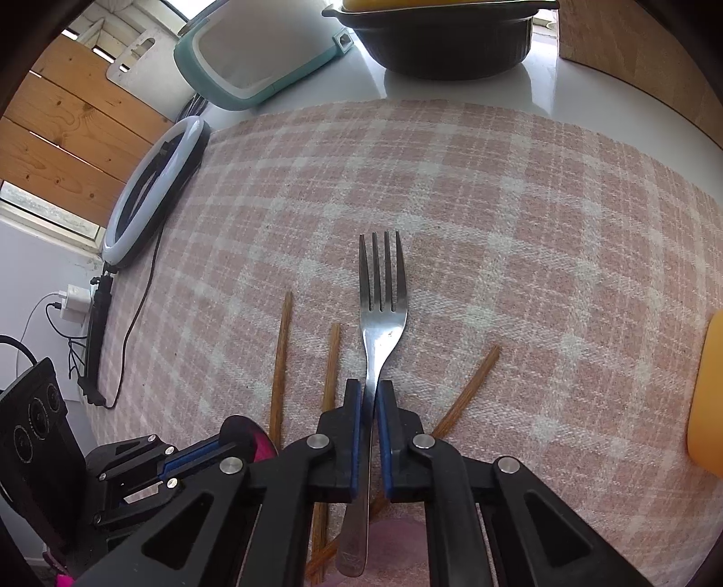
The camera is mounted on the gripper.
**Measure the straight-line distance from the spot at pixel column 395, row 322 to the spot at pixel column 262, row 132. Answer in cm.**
approximately 23.1 centimeters

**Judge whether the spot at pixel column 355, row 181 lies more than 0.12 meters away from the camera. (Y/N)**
Y

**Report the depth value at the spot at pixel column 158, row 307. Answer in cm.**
approximately 22.1 centimeters

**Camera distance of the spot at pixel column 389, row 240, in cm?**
approximately 14.2 centimeters

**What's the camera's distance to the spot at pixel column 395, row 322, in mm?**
approximately 131 millimeters

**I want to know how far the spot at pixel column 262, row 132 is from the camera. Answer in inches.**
approximately 8.5 inches

